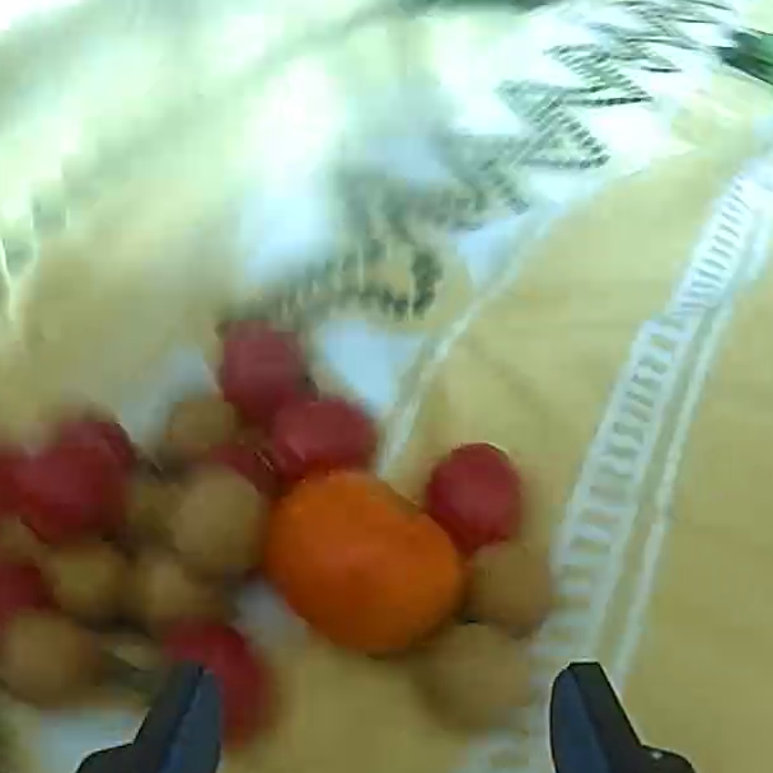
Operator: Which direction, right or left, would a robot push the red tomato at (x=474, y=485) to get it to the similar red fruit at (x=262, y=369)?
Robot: Left.
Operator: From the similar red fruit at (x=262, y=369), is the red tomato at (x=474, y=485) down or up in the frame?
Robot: Down.
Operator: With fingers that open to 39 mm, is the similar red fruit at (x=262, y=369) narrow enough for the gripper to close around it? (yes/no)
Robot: Yes.
